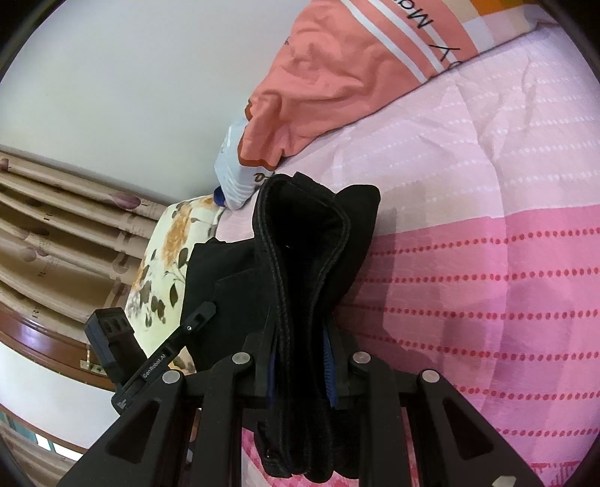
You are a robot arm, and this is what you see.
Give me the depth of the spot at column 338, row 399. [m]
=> 0.06 m or so.
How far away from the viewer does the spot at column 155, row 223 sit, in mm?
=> 823 mm, roughly.
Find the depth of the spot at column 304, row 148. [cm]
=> It's 30 cm away.
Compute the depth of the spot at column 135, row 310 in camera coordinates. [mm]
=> It's roughly 566 mm from the lens.
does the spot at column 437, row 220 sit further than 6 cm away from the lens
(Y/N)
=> Y
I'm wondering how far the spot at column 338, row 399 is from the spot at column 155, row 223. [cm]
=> Approximately 99 cm.
